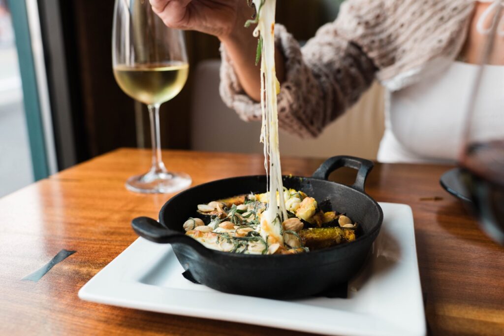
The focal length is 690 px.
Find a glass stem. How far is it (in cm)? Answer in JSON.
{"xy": [155, 140], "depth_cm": 82.4}
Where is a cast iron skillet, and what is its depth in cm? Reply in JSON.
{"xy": [272, 267], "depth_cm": 48.0}
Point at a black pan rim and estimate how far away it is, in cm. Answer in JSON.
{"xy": [279, 256], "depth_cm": 47.8}
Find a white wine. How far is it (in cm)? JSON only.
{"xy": [152, 81], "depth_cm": 77.1}
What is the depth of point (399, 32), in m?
0.984
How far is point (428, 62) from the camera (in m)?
0.956
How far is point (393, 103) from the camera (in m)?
1.085
